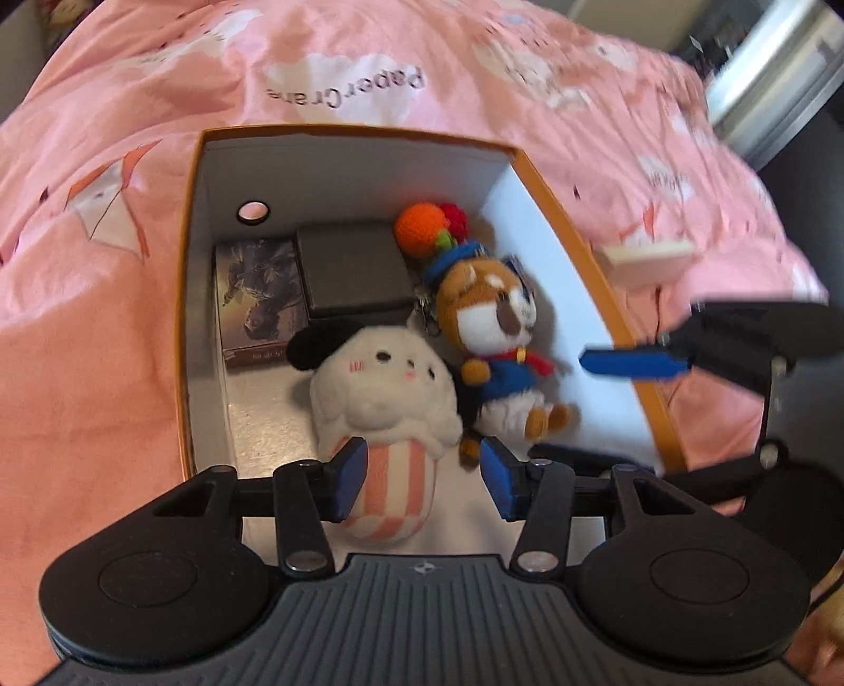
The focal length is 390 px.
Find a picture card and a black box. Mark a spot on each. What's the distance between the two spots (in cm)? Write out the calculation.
Picture card: at (259, 306), depth ≈ 23.3 cm
Black box: at (353, 269), depth ≈ 25.6 cm
Difference in the image plane ≈ 6.3 cm
Depth difference = 25.6 - 23.3 = 2.3 cm
Total distance = sqrt(difference in the image plane^2 + depth difference^2) = sqrt(6.3^2 + 2.3^2) = 6.7 cm
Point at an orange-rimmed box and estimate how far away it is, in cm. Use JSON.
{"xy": [558, 222], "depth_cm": 23.0}
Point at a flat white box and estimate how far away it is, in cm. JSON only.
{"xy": [649, 259], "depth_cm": 33.0}
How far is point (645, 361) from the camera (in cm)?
16.2
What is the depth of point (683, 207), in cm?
50.2
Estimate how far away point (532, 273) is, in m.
0.262
